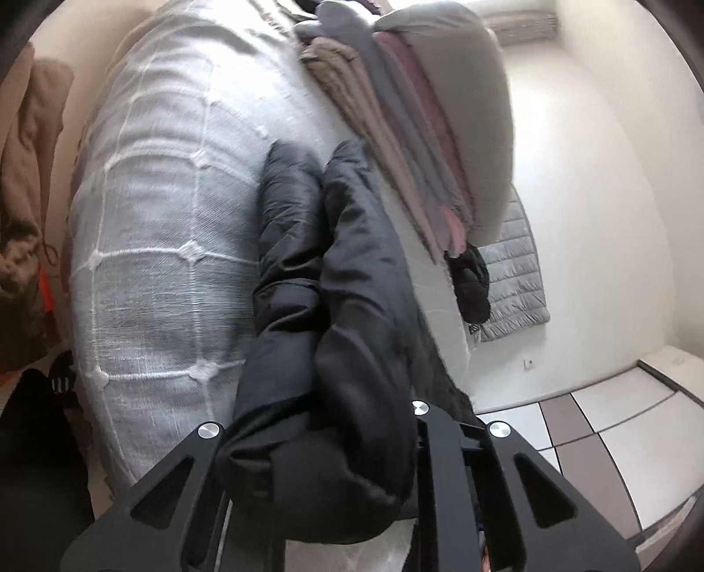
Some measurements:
What is the distance between the camera and the bed at column 167, row 229, in centimetres? Round it.
Answer:
Depth: 13 cm.
Of point column 218, row 116 and point column 439, row 449, which one is farther from the camera?
Answer:
It's point column 218, row 116.
Is point column 130, row 352 less than 6 cm from the camera?
Answer:
no
Estimate how far from the lens point column 203, row 416 is. Measure in centimetres. Round it.
Answer:
Somewhere near 12 cm.
dist point column 251, row 451 to the bed at column 167, row 229, in centimetres? Round it.
Answer:
I'd say 13 cm.
